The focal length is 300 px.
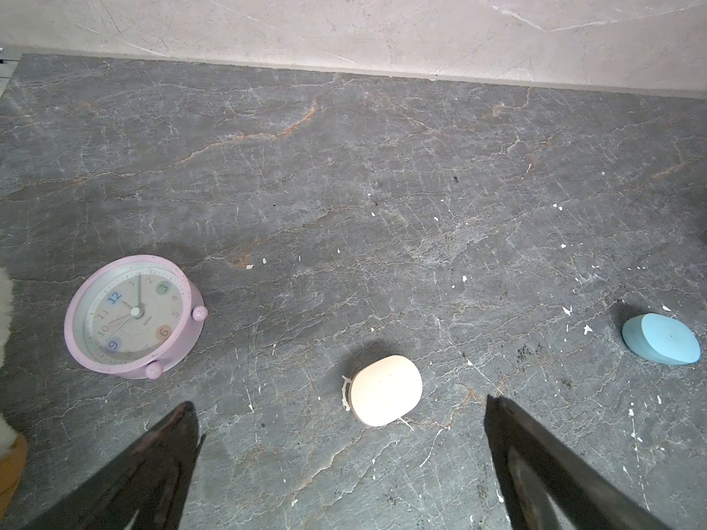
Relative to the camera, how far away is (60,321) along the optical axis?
0.771ft

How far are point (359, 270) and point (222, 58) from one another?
0.35m

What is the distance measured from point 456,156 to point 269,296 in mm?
281

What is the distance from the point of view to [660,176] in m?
0.43

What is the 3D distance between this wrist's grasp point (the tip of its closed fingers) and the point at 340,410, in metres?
0.16

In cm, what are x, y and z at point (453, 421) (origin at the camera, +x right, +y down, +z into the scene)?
(8.4, 12.2, 25.7)

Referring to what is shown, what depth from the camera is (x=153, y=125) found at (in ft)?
1.05

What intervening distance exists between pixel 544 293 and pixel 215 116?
16.30 inches

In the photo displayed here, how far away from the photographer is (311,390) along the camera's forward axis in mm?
247

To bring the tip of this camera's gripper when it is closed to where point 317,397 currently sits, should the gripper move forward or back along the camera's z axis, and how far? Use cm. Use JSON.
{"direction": "forward", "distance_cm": 15.0}

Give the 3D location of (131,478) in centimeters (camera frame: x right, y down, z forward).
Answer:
(-4.7, 4.2, 6.4)

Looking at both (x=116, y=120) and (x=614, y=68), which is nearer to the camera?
(x=116, y=120)

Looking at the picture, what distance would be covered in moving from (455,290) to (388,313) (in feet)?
0.25

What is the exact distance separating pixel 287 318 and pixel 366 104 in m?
0.28

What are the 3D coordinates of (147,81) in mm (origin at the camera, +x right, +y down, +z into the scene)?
(-251, -209, 343)

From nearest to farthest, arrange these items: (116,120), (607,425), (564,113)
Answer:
(607,425) → (116,120) → (564,113)

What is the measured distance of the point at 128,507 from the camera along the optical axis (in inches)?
2.40

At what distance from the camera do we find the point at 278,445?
0.751 feet

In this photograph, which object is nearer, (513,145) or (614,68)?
(513,145)

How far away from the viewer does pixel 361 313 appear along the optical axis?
279mm

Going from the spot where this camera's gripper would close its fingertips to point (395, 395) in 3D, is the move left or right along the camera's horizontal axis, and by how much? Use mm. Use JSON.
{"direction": "right", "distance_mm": 35}

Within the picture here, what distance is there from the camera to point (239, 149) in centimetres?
32.7

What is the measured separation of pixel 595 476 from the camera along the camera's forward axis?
6.9cm

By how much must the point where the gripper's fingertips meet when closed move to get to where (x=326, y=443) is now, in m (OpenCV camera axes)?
(-0.018, 0.083, 0.139)

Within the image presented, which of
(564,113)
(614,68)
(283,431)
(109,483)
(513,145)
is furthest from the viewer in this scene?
(614,68)

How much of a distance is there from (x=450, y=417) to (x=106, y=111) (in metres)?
0.46

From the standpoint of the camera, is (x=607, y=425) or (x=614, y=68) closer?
(x=607, y=425)
